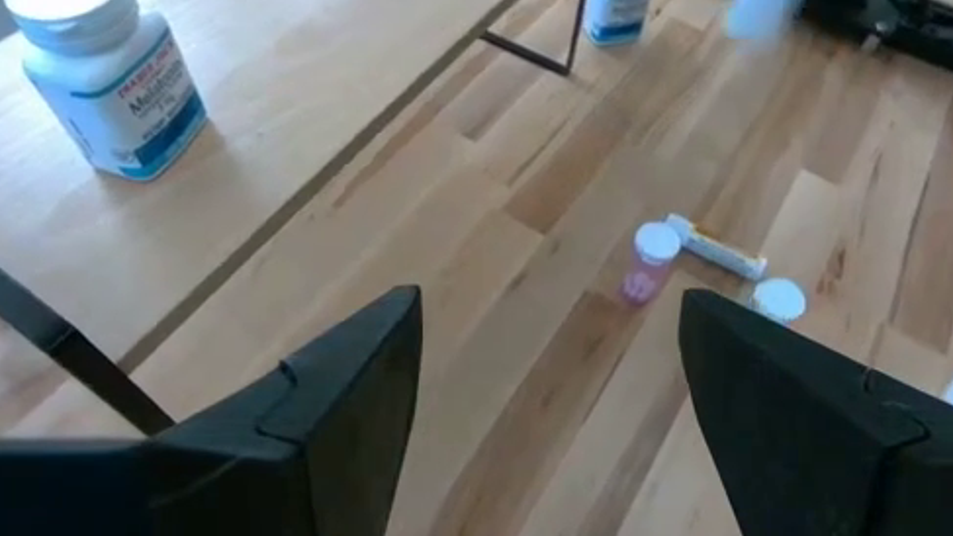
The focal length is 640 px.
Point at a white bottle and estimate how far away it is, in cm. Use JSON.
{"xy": [102, 63], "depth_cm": 23.5}
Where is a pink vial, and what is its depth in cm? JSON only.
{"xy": [654, 233], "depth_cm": 38.5}
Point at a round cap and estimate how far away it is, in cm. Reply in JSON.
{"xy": [777, 294], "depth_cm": 36.3}
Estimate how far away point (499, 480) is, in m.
0.352
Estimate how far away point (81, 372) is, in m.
0.212
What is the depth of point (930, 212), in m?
0.484
